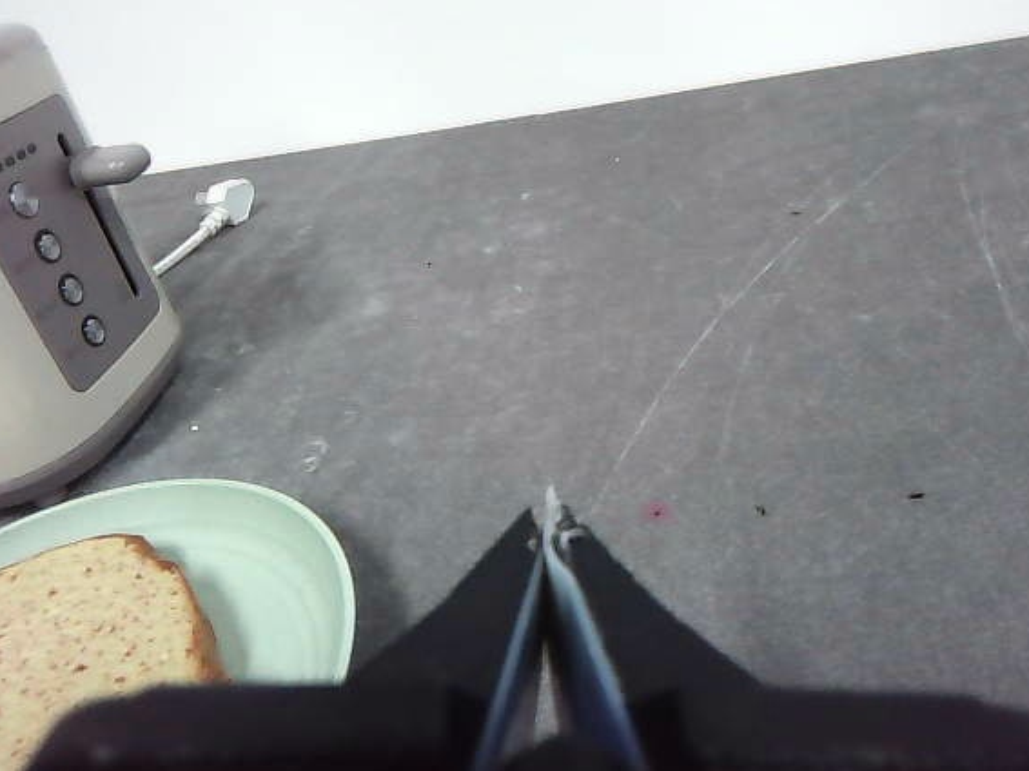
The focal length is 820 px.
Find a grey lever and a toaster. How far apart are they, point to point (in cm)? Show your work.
Grey lever: at (95, 165), depth ≈ 36.4 cm
Toaster: at (68, 332), depth ≈ 35.8 cm
Offset across the image ≈ 7.5 cm
Depth offset = 36.4 − 35.8 = 0.6 cm
Straight-line distance = √(offset across the image² + depth offset²) = √(7.5² + 0.6²) = 7.5 cm
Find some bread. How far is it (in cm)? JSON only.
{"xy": [71, 626], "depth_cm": 27.5}
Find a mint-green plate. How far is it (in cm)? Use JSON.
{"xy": [265, 565], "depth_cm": 30.7}
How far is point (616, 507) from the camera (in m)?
0.31
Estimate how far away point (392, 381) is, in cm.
41.3
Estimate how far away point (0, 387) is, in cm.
33.3
